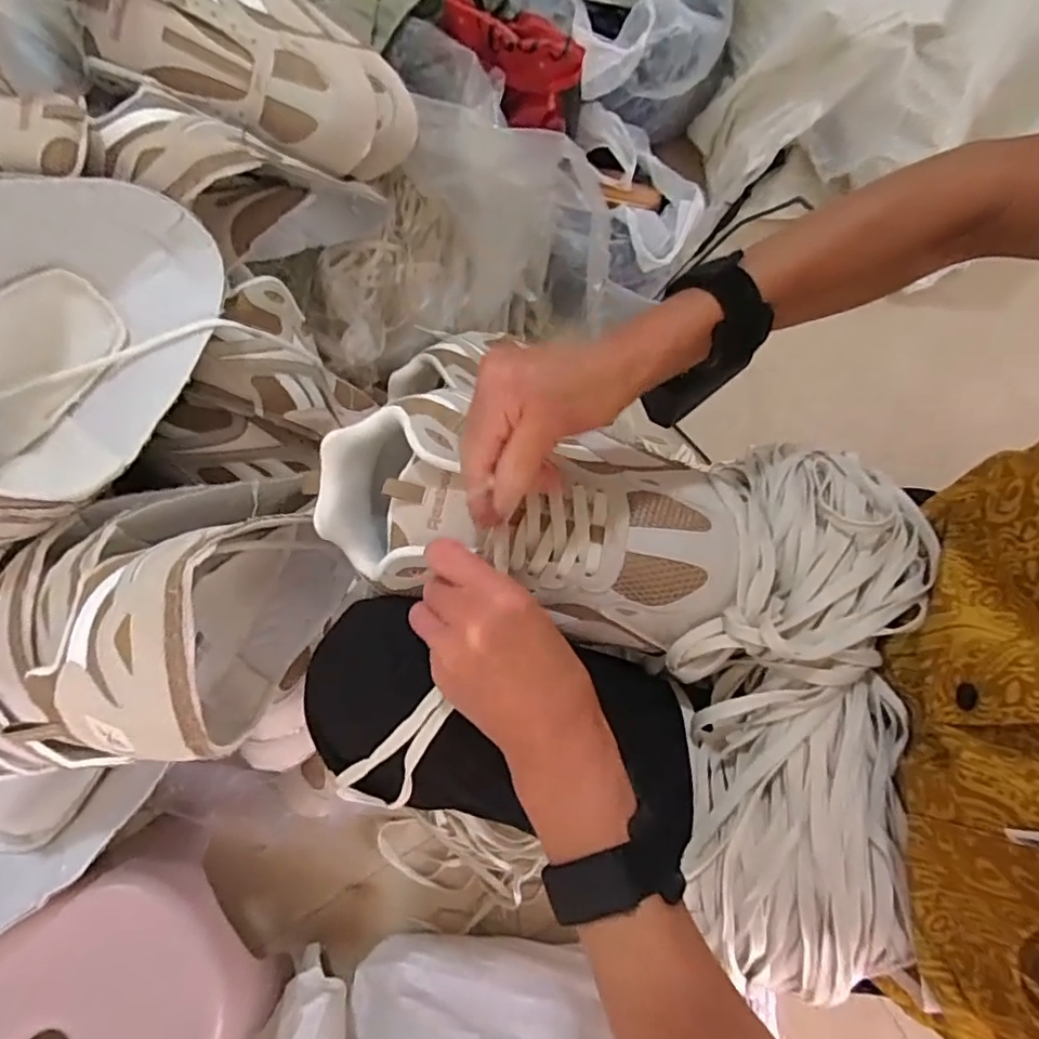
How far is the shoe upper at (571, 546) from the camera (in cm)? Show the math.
Edges: (321, 461), (738, 571)
True span ≈ 26.3 cm
Span in the image = √((738 − 321)² + (571 − 461)²) = 431 px
Focal length ≈ 620 px
Depth = focal length × true span / span in the image = 620 × 26.3 / 431 = 37.8 cm
